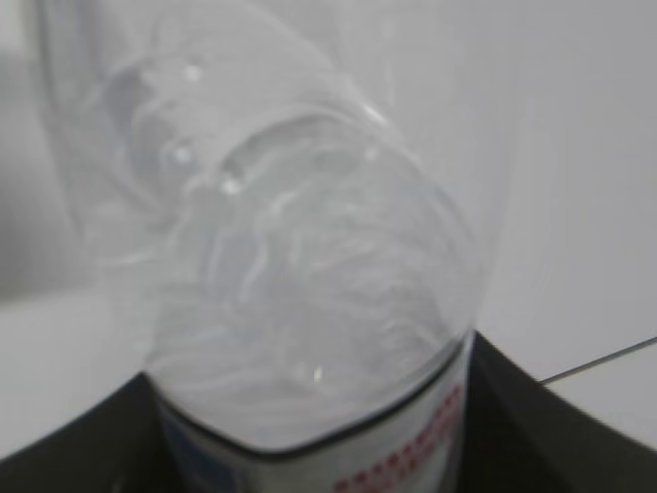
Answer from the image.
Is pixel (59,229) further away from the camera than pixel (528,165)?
No.
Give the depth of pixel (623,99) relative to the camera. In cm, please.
Pixel (623,99) sits about 28.4cm away.
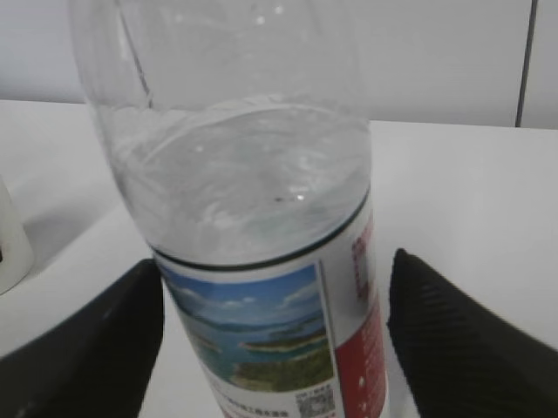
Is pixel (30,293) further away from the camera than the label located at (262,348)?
Yes.
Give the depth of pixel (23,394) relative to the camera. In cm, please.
Pixel (23,394) sits about 6.4cm away.
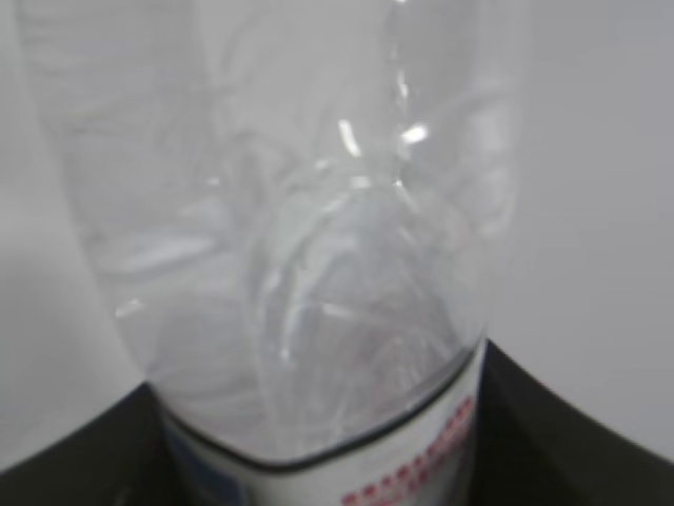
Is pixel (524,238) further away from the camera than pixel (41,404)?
Yes.
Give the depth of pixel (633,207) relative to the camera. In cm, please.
Pixel (633,207) sits about 29.0cm away.
